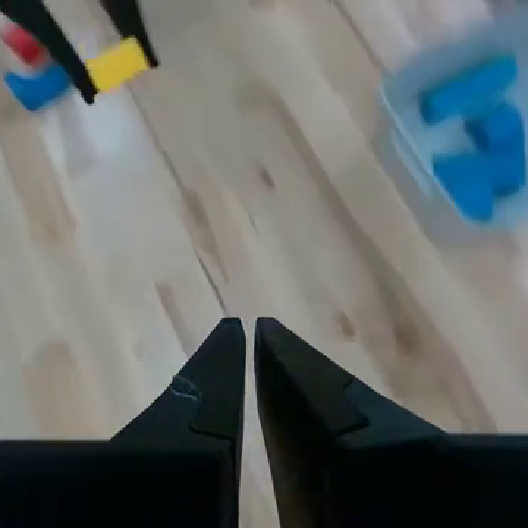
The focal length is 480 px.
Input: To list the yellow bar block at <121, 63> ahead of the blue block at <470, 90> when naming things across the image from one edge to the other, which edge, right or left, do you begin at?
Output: left
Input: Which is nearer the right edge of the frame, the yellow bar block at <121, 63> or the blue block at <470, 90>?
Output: the blue block
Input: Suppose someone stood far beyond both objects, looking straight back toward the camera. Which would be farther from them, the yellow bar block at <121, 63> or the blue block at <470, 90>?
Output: the yellow bar block
